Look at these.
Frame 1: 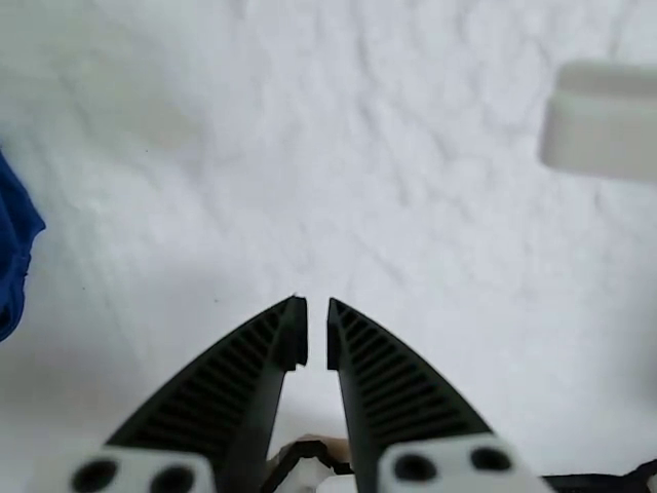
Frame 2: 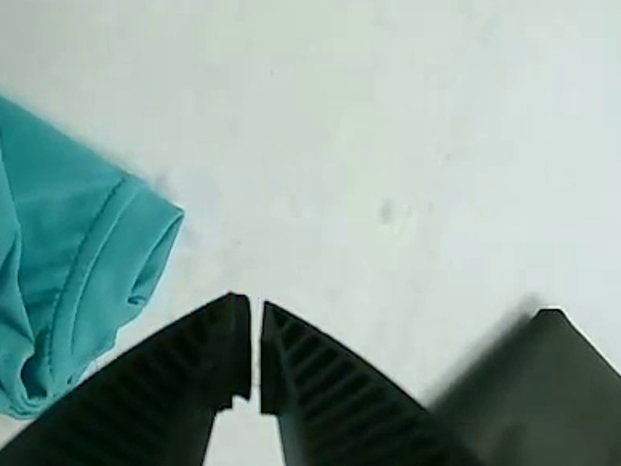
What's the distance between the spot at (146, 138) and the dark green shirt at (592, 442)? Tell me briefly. Around 22.4 centimeters, point to point.
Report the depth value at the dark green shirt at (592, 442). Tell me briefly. 30.8 centimeters from the camera.
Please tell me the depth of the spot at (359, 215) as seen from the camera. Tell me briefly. 30.9 centimeters or so.
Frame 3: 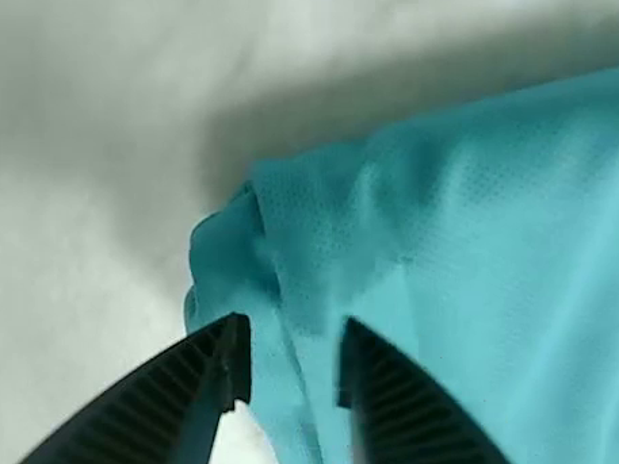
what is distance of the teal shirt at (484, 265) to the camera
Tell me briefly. Looks like 13.8 centimeters.
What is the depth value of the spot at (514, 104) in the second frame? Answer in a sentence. I'd say 32.4 centimeters.
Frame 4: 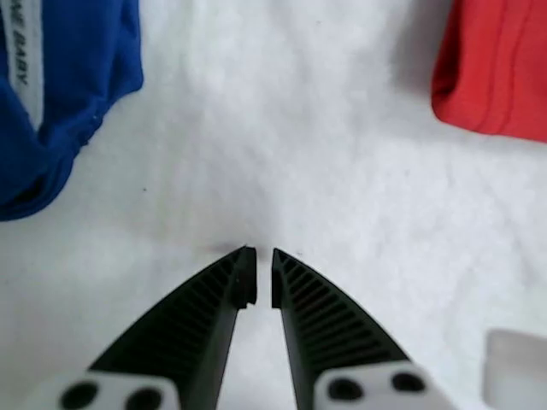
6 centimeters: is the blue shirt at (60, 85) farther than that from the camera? Yes.
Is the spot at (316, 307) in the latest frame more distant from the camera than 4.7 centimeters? Yes.
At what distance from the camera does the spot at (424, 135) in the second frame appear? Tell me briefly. Depth: 31.6 centimeters.
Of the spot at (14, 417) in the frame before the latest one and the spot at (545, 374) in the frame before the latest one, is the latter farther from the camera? No.
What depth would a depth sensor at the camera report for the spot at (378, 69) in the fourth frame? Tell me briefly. Looks like 11.0 centimeters.
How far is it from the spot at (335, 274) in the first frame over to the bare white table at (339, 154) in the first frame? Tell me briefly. Just about 5.3 centimeters.
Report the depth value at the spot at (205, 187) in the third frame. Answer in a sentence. Its depth is about 15.6 centimeters.
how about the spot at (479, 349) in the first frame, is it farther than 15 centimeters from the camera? Yes.
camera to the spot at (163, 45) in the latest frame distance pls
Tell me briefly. Maybe 10.9 centimeters.
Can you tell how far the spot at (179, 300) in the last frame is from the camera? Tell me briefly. About 9.7 centimeters.
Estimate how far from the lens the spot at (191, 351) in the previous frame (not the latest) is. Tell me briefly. Depth: 11.7 centimeters.
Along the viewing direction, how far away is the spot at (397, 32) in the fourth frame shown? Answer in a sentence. I'd say 10.7 centimeters.
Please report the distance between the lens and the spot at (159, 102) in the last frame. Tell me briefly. Around 11.4 centimeters.
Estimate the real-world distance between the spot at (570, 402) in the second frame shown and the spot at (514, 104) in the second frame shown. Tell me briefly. Close to 13.0 centimeters.
